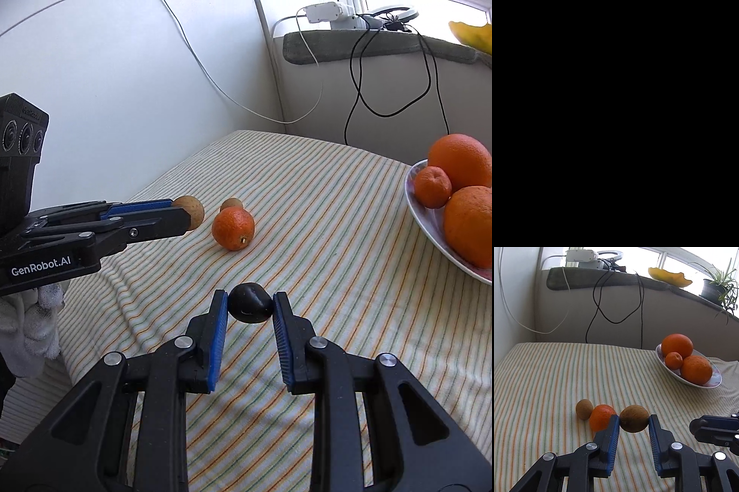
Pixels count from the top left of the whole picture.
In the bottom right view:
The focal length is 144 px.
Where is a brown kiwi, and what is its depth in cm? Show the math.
Position in the image: (634, 418)
Edge pixels: (619, 418), (648, 418)
Size in the image = 648 − 619 = 29 px
Actual size ≈ 2.5 cm
Distance = focal length × actual size / size in the image = 144 × 2.5 / 29 = 12.4 cm
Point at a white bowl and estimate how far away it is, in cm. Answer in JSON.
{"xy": [712, 384], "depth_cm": 28.8}
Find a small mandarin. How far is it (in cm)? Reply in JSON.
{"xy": [673, 361], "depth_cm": 27.6}
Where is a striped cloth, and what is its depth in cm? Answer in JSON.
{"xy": [543, 378], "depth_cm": 22.0}
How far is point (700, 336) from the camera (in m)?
0.62
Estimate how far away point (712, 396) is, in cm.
29.9
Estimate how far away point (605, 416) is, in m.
0.17
